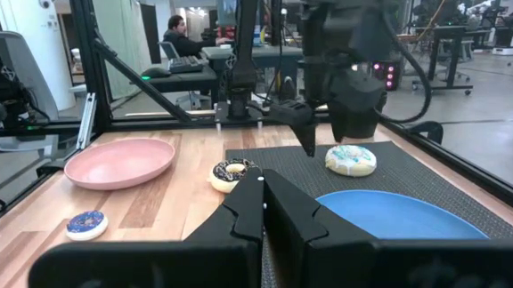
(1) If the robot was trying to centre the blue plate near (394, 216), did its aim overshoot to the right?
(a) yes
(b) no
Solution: (b) no
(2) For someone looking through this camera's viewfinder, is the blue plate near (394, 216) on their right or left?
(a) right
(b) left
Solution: (a) right
